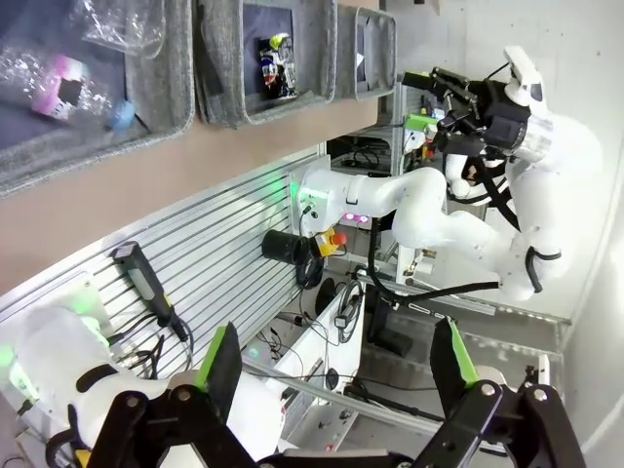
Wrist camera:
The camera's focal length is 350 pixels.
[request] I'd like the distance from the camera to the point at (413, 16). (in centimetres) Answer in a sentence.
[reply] The estimated depth of the point at (413, 16) from the camera is 300.9 cm.
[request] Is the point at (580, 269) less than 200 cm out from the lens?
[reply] no
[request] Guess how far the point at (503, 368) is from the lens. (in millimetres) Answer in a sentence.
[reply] The distance between the lens and the point at (503, 368) is 3056 mm.
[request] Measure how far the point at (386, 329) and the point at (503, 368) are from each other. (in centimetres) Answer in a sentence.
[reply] Measured in 3D, the distance from the point at (386, 329) to the point at (503, 368) is 130.6 cm.
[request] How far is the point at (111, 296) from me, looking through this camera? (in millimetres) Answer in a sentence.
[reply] The point at (111, 296) lies at roughly 529 mm from the camera.
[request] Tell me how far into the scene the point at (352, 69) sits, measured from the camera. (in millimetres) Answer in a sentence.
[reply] The estimated depth of the point at (352, 69) from the camera is 677 mm.
